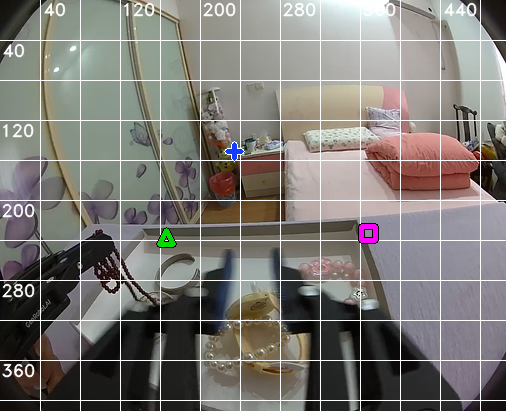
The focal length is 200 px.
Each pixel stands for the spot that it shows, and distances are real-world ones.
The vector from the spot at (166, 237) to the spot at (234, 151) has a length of 69.7 inches.
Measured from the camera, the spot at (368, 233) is 9.2 inches away.
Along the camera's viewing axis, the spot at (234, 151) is 76.9 inches out.
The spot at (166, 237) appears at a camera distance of 11.4 inches.
